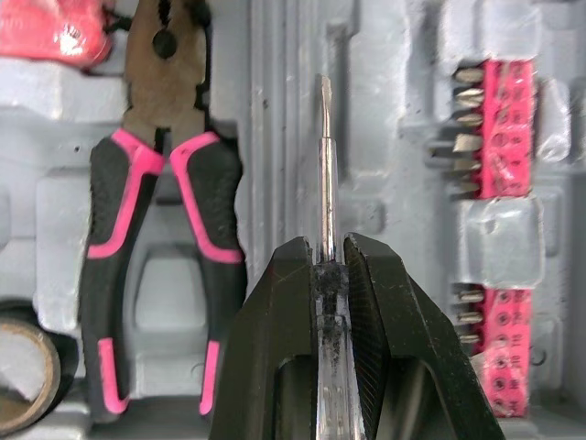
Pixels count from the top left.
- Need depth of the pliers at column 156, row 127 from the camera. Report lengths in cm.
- 12.1 cm
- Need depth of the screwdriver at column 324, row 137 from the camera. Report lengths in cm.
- 12.3 cm
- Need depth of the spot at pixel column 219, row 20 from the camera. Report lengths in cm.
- 12.6 cm
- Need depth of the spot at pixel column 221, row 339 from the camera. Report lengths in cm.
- 12.2 cm
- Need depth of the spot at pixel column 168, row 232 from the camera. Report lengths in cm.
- 13.0 cm
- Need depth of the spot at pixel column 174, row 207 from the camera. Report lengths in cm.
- 13.0 cm
